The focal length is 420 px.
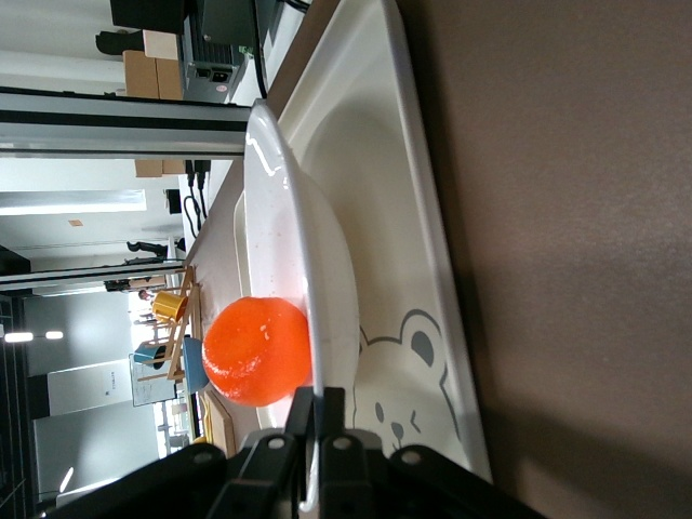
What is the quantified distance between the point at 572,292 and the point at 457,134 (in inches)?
2.76

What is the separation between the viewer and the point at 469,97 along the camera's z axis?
147 mm

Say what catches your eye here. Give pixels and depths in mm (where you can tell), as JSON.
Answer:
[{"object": "orange", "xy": [257, 350], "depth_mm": 252}, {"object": "tray", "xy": [403, 270], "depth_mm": 192}, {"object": "plate", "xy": [284, 216]}]

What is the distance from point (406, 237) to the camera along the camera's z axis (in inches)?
7.40

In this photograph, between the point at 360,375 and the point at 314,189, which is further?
the point at 360,375

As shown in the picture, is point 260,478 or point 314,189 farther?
point 314,189

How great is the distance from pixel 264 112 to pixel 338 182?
61 mm

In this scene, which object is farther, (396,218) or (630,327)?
(396,218)

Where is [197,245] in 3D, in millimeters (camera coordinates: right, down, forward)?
(-359, -36, 990)

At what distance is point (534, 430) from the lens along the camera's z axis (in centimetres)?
13.3

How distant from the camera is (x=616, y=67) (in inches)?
3.97

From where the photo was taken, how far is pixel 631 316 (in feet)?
0.34

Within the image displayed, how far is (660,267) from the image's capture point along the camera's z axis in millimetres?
96

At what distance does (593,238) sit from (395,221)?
3.79 inches

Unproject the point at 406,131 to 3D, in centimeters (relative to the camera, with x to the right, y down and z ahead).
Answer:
(2.2, -5.1, 16.3)

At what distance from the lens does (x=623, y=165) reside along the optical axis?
0.10 m

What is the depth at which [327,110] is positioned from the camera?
0.831 feet

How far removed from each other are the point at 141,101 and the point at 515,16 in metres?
0.33
